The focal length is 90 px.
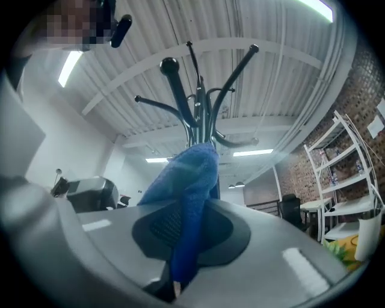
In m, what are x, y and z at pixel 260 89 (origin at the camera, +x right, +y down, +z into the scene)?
(1.276, -1.222, 1.327)

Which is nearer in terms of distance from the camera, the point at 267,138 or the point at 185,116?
the point at 185,116

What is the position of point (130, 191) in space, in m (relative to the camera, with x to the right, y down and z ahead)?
(-2.502, 1.545, 2.913)

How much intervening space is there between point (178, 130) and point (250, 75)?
6.484 ft

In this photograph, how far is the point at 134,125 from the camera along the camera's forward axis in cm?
233.1

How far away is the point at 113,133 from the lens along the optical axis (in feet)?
7.996

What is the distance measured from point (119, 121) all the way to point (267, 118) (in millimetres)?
4049

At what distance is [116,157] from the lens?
2.504 metres

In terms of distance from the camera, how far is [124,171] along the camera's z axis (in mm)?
2815

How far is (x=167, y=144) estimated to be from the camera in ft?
10.429

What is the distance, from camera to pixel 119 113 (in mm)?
1881

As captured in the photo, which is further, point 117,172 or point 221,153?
point 221,153

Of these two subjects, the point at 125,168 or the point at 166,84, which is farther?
the point at 125,168

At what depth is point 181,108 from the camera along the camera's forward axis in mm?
109

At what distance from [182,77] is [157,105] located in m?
1.594

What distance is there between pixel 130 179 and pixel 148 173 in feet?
3.402

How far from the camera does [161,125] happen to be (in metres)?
2.371
